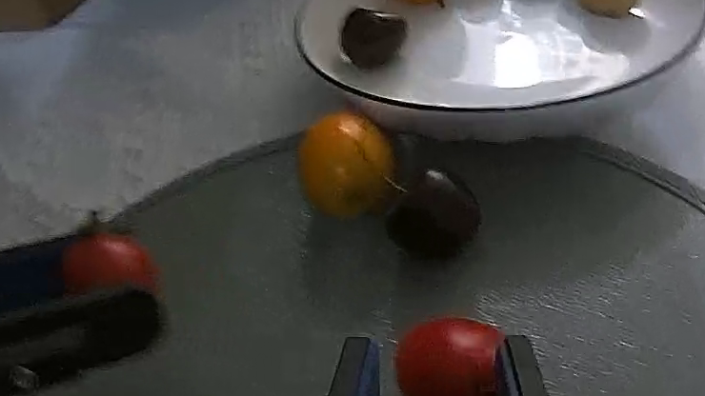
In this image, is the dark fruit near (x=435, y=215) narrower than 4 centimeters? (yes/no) yes
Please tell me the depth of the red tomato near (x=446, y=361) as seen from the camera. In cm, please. 12.9
